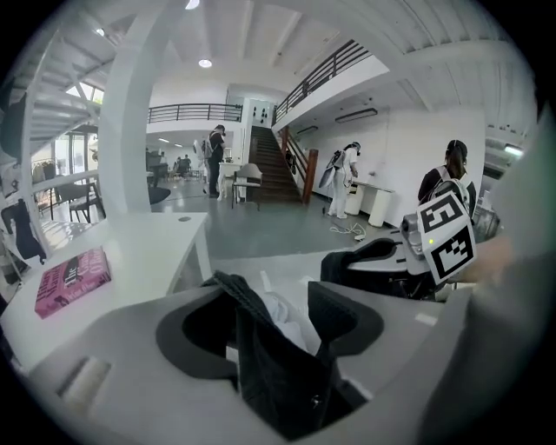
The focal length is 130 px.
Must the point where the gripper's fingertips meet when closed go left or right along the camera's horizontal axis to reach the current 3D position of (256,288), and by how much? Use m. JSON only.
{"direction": "left", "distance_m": 0.129}

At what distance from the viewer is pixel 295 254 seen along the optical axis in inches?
49.98

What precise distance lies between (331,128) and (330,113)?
70.1cm

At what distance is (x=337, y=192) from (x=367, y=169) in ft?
4.260

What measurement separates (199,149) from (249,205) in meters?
1.562

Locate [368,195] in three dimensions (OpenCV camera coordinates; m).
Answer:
(2.325, -0.582, 2.798)

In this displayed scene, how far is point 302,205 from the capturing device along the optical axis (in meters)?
3.059

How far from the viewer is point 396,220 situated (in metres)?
2.207

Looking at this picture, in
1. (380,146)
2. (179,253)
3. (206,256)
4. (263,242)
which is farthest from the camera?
(380,146)

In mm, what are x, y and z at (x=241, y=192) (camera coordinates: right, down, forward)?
(-700, -586, 2755)

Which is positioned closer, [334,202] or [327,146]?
[334,202]

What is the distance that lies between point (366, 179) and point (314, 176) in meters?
1.358

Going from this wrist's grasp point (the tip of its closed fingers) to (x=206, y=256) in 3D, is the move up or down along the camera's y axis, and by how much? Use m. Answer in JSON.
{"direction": "down", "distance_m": 0.174}

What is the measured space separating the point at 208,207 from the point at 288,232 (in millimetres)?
1534

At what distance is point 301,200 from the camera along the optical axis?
10.801 ft

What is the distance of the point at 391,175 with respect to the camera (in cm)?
219.7

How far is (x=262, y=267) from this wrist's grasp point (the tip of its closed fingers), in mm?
1007

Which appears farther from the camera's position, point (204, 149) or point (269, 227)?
point (204, 149)

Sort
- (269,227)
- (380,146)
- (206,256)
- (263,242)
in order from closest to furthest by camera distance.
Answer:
1. (206,256)
2. (263,242)
3. (269,227)
4. (380,146)

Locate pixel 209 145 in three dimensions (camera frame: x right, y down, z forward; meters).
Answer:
(-1.318, -1.516, 2.318)

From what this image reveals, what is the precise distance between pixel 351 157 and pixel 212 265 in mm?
2812

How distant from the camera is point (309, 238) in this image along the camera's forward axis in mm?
1592

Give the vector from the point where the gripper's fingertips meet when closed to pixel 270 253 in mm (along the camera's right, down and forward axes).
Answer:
(-44, 274, 1133)

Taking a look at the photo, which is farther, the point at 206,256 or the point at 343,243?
the point at 343,243

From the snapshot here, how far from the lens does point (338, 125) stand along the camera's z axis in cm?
341.8

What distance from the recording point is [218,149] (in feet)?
7.953

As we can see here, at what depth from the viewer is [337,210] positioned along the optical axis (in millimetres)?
2559
